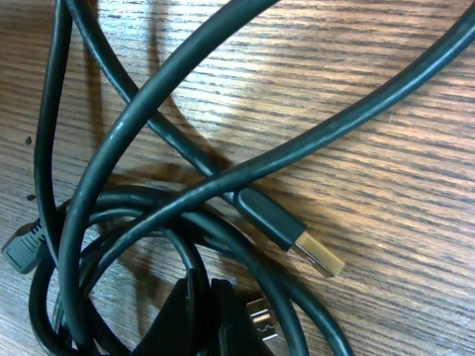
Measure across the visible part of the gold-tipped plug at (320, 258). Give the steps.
True size ≈ 1.5 cm
Endpoints: (297, 238), (337, 272)
Size in pixels = √((337 − 297)² + (272 − 238)²) = 52 px
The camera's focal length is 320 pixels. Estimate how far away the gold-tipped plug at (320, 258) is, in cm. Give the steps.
Depth = focal length × true size ÷ size in pixels = 320 × 1.5 ÷ 52 = 9.2 cm
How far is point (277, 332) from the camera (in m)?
0.102
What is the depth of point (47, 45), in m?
0.115
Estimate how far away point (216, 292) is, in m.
0.083
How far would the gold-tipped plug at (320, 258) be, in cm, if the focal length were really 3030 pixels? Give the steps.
Depth = focal length × true size ÷ size in pixels = 3030 × 1.5 ÷ 52 = 87.4 cm
